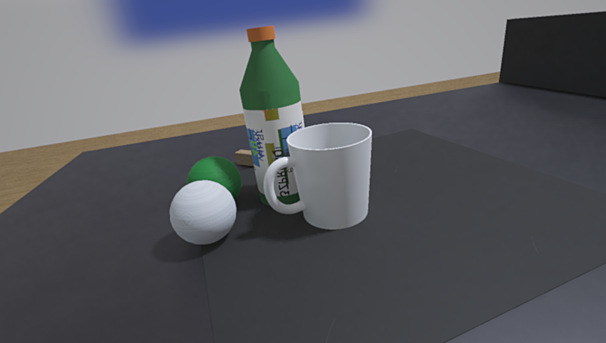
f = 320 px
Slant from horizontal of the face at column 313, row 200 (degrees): 85
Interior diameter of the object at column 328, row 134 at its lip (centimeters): 8.5
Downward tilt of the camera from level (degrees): 24
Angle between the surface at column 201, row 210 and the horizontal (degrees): 60
